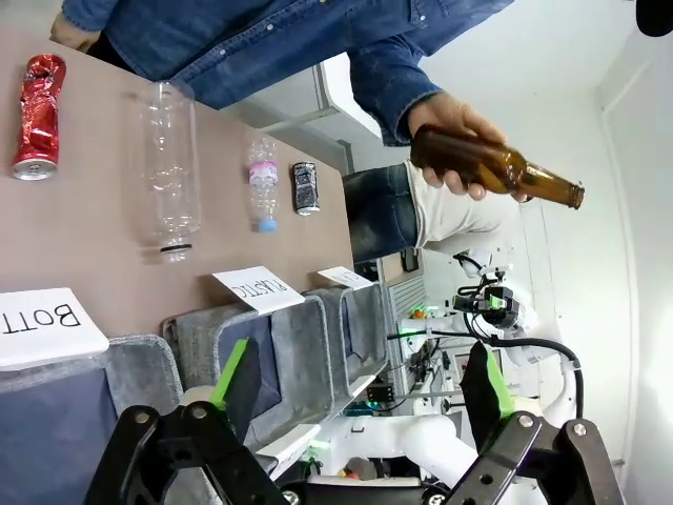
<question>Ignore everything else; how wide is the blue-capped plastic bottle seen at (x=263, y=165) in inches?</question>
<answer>1.9 inches.</answer>
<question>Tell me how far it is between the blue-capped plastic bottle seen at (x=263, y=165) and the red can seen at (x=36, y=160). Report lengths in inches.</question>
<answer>16.8 inches.</answer>
